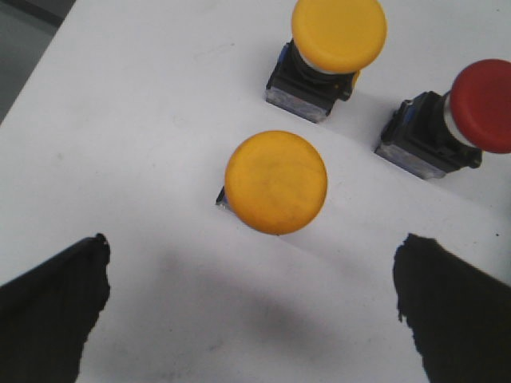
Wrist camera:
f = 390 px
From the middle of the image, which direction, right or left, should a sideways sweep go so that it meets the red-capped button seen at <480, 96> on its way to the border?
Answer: right
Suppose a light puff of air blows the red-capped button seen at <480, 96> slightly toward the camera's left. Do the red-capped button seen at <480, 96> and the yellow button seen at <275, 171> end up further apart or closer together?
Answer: closer together
